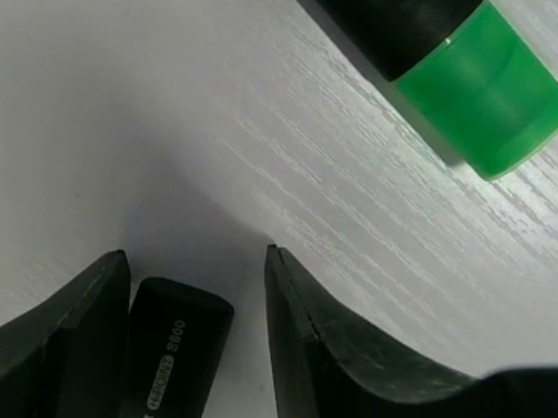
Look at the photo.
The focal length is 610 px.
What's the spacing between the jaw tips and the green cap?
About 0.075 m.
